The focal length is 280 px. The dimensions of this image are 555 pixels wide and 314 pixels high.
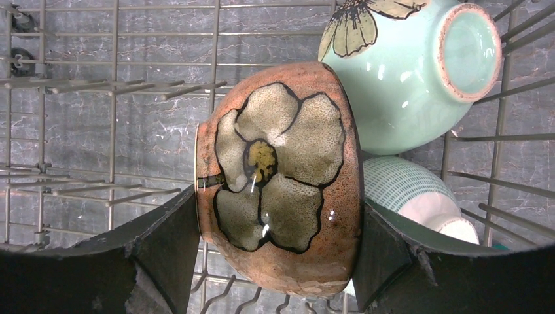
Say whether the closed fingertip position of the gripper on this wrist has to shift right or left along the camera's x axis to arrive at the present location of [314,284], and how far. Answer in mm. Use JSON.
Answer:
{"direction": "right", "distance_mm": 17}

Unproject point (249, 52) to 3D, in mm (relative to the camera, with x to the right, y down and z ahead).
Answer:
(-28, -111, 296)

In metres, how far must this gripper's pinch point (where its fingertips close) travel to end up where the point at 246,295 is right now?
0.218

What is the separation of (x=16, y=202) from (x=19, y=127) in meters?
0.098

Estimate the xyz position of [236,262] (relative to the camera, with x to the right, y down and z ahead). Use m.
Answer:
(-0.018, 0.047, 0.126)

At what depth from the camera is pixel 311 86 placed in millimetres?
113

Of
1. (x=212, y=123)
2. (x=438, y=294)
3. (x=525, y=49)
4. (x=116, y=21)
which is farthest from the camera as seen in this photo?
(x=116, y=21)

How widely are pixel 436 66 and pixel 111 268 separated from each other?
16.7 centimetres

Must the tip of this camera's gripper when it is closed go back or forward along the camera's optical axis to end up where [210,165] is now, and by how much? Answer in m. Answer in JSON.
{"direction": "back", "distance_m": 0.027}

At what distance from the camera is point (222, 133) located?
4.77 inches

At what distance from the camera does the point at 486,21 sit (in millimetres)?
155

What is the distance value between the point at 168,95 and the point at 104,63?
90mm

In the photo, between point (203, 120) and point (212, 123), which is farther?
point (203, 120)

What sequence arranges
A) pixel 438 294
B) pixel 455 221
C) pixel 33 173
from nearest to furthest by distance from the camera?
1. pixel 438 294
2. pixel 455 221
3. pixel 33 173

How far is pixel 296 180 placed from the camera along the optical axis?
0.109 meters

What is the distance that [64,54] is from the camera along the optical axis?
0.336m

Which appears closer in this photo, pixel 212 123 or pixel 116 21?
pixel 212 123

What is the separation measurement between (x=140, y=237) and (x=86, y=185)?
0.329m

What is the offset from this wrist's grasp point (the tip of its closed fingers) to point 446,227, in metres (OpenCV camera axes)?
(0.099, 0.023, 0.012)

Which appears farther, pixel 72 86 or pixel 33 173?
pixel 33 173

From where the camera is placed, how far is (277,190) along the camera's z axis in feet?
0.363

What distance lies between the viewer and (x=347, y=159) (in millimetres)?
106

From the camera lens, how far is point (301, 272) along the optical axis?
11.5 centimetres

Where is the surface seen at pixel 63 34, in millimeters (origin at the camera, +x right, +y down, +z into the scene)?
(-251, -147, 332)

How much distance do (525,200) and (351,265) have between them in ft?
0.813

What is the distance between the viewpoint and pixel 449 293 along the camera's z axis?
2.29 inches

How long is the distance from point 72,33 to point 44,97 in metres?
0.087
